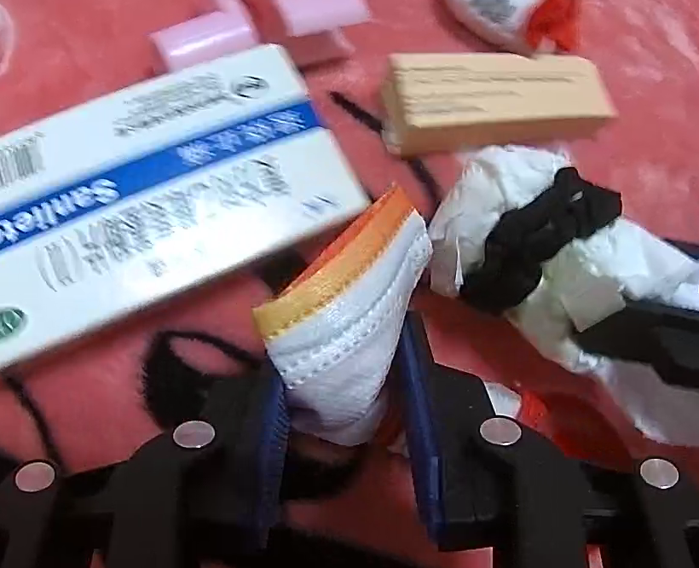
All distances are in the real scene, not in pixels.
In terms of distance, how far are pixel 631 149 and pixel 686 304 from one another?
0.10 m

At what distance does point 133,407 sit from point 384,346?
0.217 ft

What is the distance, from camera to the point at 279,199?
12.8 centimetres

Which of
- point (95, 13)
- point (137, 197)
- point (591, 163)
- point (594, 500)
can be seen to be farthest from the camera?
point (591, 163)

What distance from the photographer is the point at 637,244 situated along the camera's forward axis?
118 mm

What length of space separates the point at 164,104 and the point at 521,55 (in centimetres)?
12.7

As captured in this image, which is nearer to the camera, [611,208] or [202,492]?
[202,492]

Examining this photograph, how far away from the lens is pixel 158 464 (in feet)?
0.24

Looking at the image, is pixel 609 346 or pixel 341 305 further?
pixel 609 346

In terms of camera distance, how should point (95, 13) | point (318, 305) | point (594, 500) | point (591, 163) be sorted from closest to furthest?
1. point (594, 500)
2. point (318, 305)
3. point (95, 13)
4. point (591, 163)

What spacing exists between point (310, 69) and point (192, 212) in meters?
0.07

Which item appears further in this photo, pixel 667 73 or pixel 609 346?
pixel 667 73

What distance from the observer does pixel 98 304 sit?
11.0 cm

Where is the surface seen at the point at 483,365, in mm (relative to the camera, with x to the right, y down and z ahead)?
(39, 24, 149)

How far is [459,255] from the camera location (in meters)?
0.13

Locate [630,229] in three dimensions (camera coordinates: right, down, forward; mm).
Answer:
(72, -12, 120)

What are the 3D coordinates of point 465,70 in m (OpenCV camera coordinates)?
(0.039, -0.069, 0.159)

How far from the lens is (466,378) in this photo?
0.317 ft

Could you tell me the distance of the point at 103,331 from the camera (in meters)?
0.12

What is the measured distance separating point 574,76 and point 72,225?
17.5 cm

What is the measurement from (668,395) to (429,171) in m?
0.10

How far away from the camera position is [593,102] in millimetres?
173

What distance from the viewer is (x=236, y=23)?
13.8 centimetres
